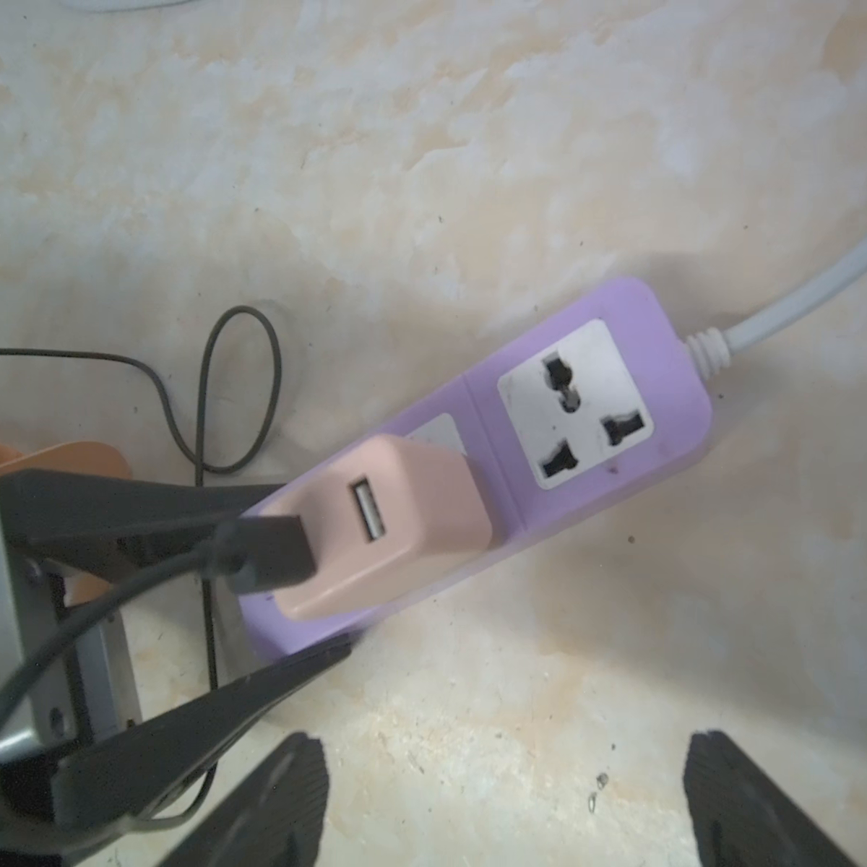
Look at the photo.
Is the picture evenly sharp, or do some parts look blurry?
Some parts look blurry, such as the dark shapes along the bottom edge.

I need the distance between the fingertips and the plug seen at (397, 517). Report lengths in centimetres.
4 centimetres

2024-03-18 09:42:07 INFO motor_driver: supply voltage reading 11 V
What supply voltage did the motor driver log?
The motor driver logged a supply voltage of 11 V.

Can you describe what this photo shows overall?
A purple power strip with white socket panels lies on a pale, mottled surface, with a pinkish charger plugged into it. Dark gripper parts reach in from the left, and a thin dark cable loops nearby. A thicker white cord leads off to the right.

